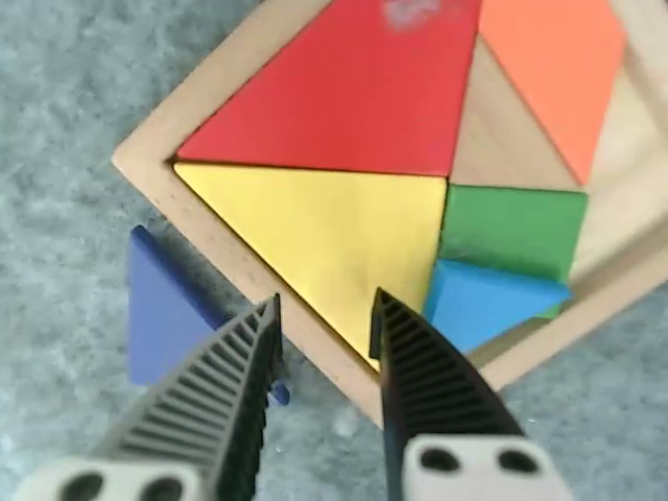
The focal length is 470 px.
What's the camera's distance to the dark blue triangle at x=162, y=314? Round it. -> It's about 0.13 metres away.
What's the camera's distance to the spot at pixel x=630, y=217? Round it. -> It's about 0.13 metres away.
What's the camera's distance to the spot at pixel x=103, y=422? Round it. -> It's about 0.15 metres away.
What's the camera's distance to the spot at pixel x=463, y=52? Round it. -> It's about 0.11 metres away.
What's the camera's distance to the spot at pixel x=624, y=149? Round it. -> It's about 0.12 metres away.
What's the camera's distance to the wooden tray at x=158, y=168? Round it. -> It's about 0.12 metres away.
